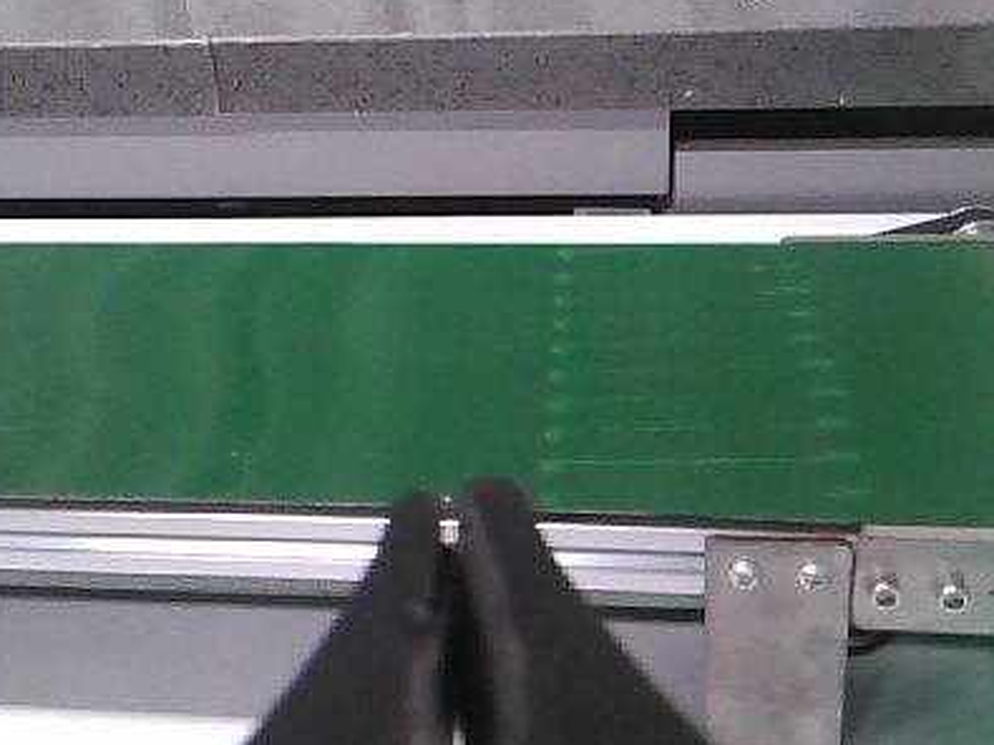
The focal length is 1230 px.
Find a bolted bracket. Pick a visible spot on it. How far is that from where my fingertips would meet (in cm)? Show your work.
Where the fingertips would meet: pixel (469, 580), depth ~ 11.7 cm
Bolted bracket: pixel (773, 585), depth ~ 29.7 cm
Forward = object depth - fingertip depth = 29.7 - 11.7 = 18.0 cm
Right of the fingertips ~ 7.4 cm
Down from the fingertips ~ 5.0 cm
Total distance = sqrt(forward**2 + right**2 + down**2) = sqrt(18.0**2 + 7.4**2 + 5.0**2) = 20.1 cm
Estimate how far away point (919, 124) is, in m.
0.600
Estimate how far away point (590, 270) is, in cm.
42.0
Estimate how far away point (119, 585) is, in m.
0.344
